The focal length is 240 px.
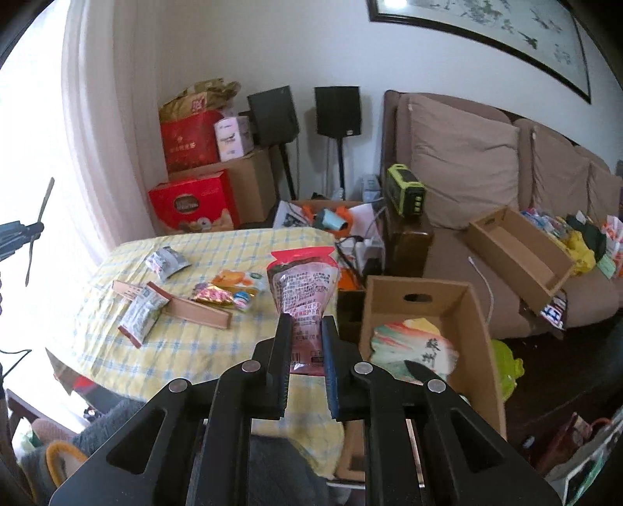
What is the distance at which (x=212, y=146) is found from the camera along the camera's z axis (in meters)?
0.79

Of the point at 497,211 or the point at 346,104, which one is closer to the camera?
the point at 497,211

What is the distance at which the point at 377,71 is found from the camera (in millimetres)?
820

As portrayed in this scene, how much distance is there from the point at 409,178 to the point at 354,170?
687 millimetres

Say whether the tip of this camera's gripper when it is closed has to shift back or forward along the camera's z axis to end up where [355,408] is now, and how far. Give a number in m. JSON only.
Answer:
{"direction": "back", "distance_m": 0.064}

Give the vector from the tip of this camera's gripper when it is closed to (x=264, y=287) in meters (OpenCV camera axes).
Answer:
(-0.064, 0.009, 0.234)

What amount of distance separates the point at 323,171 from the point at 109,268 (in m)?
1.03

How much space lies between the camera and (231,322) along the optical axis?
31.1cm

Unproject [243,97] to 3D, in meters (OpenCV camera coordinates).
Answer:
(-0.305, -0.785, 0.955)

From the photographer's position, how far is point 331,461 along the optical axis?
20.2 centimetres

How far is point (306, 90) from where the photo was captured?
0.93 m

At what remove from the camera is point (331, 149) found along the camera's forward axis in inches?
42.03

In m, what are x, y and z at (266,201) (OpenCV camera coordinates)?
(-0.159, -0.231, 0.953)

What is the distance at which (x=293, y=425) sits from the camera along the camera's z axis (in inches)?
7.60

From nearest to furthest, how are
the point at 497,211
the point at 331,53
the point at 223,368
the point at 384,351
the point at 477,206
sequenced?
the point at 223,368, the point at 384,351, the point at 497,211, the point at 477,206, the point at 331,53

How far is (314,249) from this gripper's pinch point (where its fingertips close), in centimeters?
5.1

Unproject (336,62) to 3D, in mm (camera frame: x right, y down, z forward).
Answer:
(141, -898, 819)

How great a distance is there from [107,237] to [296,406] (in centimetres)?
70.9

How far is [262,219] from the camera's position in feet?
3.05

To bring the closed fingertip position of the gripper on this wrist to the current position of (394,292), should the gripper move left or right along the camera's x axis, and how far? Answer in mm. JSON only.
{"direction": "right", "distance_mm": 193}

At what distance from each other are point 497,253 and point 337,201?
59.8 cm

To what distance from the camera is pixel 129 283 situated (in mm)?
405

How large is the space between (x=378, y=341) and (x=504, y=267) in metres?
0.45

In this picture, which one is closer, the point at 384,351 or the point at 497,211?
the point at 384,351

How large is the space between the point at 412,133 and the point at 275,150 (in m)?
0.62

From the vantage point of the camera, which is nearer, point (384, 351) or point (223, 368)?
point (223, 368)

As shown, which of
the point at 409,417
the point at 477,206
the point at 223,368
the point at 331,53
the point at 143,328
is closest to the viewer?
the point at 409,417
